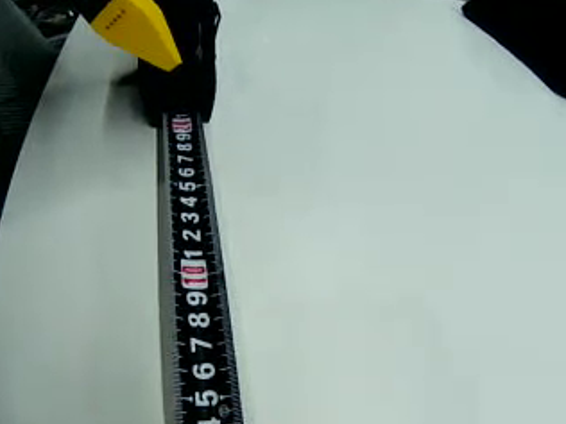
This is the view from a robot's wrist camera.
**Can you estimate how far the blade located at x=199, y=310 is from point x=262, y=297?**
around 29 millimetres

**Can you estimate how far point x=411, y=2 is from point x=65, y=43?**
around 470 millimetres

**Can you estimate how far point x=529, y=247 is from point x=51, y=238?**
around 277 millimetres

